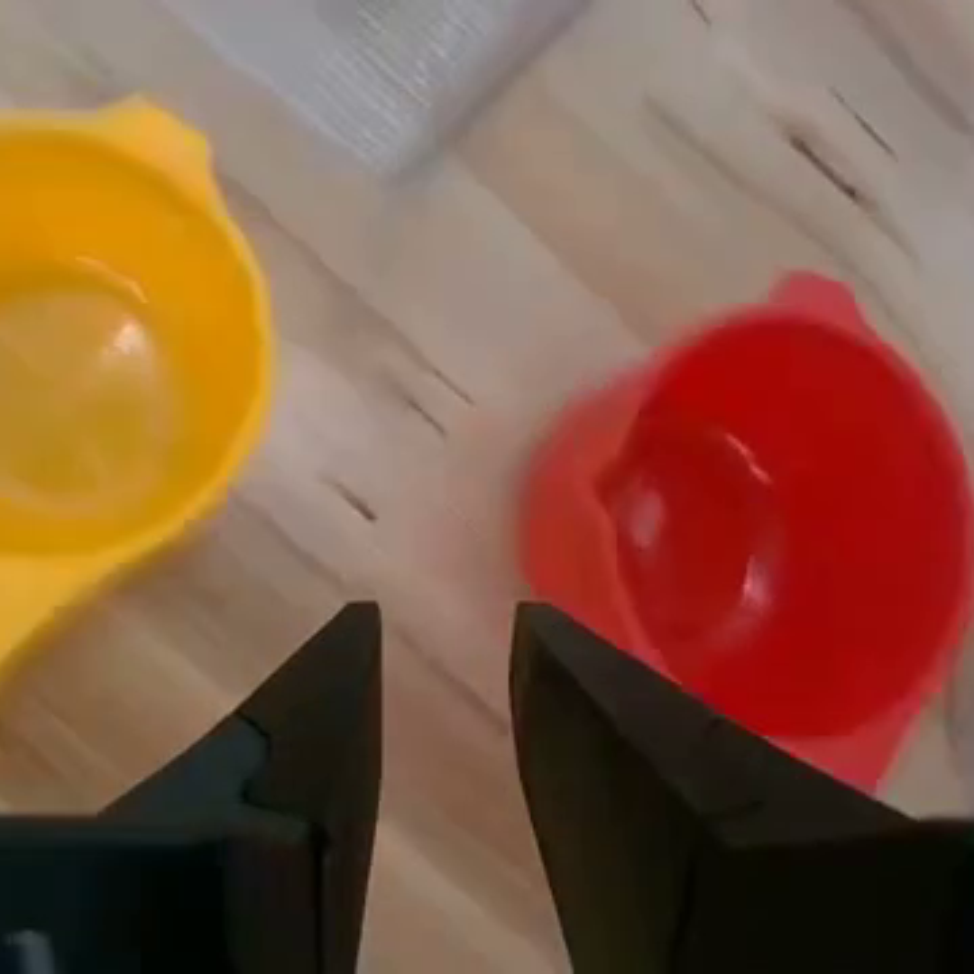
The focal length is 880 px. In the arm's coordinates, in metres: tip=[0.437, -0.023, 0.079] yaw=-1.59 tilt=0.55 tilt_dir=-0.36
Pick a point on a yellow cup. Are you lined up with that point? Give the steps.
Yellow cup: pixel (22, 334)
Where the gripper would land: (335, 636)
Error right in the image: about -0.067 m
Error up in the image: about 0.060 m
Image right, in the arm's axes = (cos(yaw), sin(yaw)) = (cos(-1.59), sin(-1.59)) = (-0.019, -1.000)
Image up, in the arm's axes = (-sin(yaw), cos(yaw)) = (1.000, -0.019)
Move = error right * image right + error up * image up = -0.067 * (-0.019, -1.000) + 0.060 * (1.000, -0.019) = (0.061, 0.066) m
Target = tip + move = (0.437, -0.023) + (0.061, 0.066) = (0.498, 0.043) m
Length of the move = sqrt(0.061^2 + 0.066^2) = 0.090 m
Lined up (within 0.02 m)? 0.090 >= 0.02, so no
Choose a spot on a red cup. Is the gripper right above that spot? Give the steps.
Red cup: pixel (750, 501)
Where the gripper would land: (335, 636)
Error right in the image: about 0.097 m
Error up in the image: about 0.032 m
Image right, in the arm's axes = (cos(yaw), sin(yaw)) = (cos(-1.59), sin(-1.59)) = (-0.019, -1.000)
Image up, in the arm's axes = (-sin(yaw), cos(yaw)) = (1.000, -0.019)
Move = error right * image right + error up * image up = 0.097 * (-0.019, -1.000) + 0.032 * (1.000, -0.019) = (0.030, -0.098) m
Target = tip + move = (0.437, -0.023) + (0.030, -0.098) = (0.467, -0.121) m
Length of the move = sqrt(0.030^2 + (-0.098)^2) = 0.102 m
Lined up (within 0.02 m)? 0.102 >= 0.02, so no
